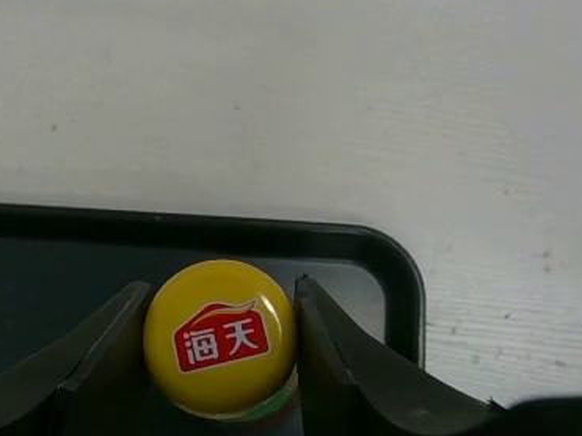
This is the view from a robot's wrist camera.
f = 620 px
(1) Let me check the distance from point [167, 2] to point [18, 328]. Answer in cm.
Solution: Roughly 22.5 centimeters
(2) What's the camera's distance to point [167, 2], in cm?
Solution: Roughly 39.7 centimeters
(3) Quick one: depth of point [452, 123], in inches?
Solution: Roughly 14.7 inches
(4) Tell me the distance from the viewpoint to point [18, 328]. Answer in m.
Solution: Roughly 0.339 meters
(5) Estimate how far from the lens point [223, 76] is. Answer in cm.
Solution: Roughly 38.3 centimeters
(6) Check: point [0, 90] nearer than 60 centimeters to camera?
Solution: Yes
